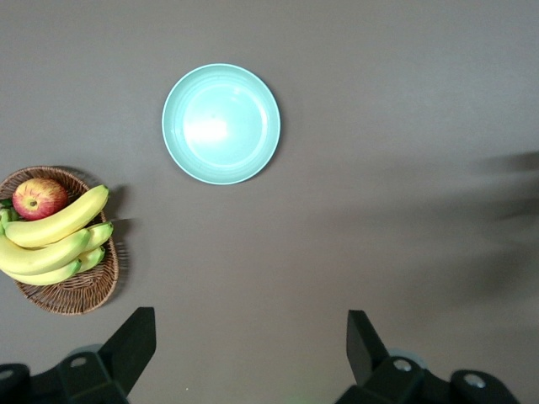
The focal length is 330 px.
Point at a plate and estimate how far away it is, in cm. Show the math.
Location: (221, 119)
Endpoints: (221, 63), (221, 183)
Size in pixels = 183 - 63 = 120 px
Real size: about 19.9 cm
Distance = focal length * real size / size in pixels = 330 * 19.9 / 120 = 54.7 cm
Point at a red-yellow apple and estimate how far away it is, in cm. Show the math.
Location: (38, 198)
Endpoints: (30, 179), (48, 215)
Size in pixels = sqrt((48 - 30)^2 + (215 - 179)^2) = 40 px
Real size: about 6.5 cm
Distance = focal length * real size / size in pixels = 330 * 6.5 / 40 = 53.6 cm
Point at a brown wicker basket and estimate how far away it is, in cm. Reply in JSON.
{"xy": [79, 295], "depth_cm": 62.0}
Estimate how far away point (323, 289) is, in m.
0.626
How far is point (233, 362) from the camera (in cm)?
65.8
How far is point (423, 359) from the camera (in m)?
0.650
